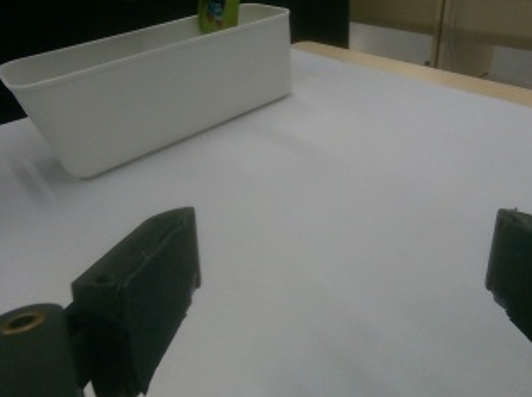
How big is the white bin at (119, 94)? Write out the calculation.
True size ≈ 25.5 cm
Edges: (34, 122), (290, 59)
Size in the image = √((290 - 34)² + (122 - 59)²) = 264 px
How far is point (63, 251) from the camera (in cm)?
27.3
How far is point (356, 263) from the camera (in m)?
0.239
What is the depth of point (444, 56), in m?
1.722
